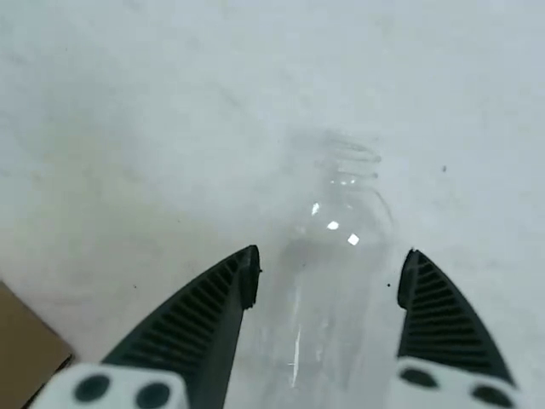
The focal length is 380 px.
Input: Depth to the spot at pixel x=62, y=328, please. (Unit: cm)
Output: 18.9
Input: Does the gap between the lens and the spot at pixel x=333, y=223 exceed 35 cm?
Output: no
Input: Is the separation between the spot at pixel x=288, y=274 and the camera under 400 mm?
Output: yes
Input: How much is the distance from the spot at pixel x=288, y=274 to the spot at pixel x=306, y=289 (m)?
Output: 0.010
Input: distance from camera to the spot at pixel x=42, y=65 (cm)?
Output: 15.0
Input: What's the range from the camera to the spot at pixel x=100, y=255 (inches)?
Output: 6.8
